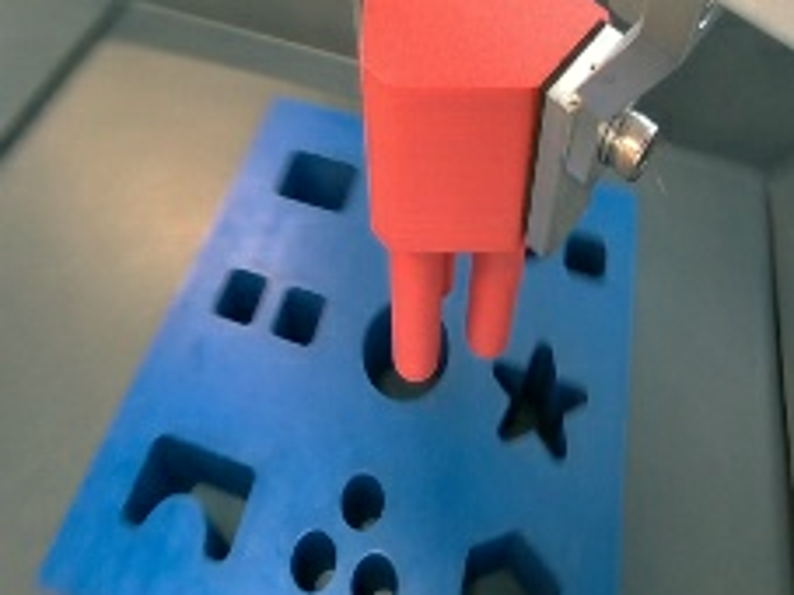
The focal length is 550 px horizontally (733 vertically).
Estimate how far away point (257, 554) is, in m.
0.223
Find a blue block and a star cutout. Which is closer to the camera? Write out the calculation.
Blue block: pixel (267, 505), depth ≈ 23.2 cm
Star cutout: pixel (540, 404), depth ≈ 29.4 cm
Comparison: 23.2 < 29.4
Closer: blue block
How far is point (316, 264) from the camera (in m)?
0.289
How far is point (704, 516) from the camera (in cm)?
28.2
